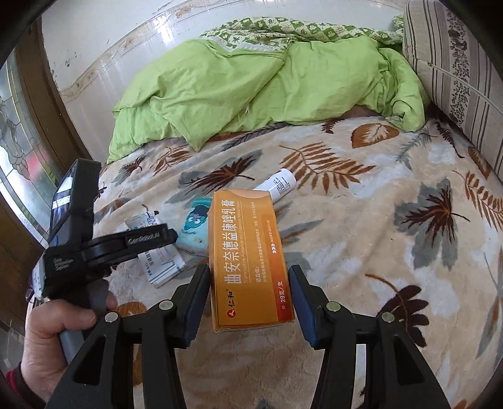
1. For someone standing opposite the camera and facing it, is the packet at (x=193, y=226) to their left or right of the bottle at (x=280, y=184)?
Right.
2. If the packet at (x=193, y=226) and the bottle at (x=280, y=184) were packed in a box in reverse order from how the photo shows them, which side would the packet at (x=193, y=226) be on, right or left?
Right.
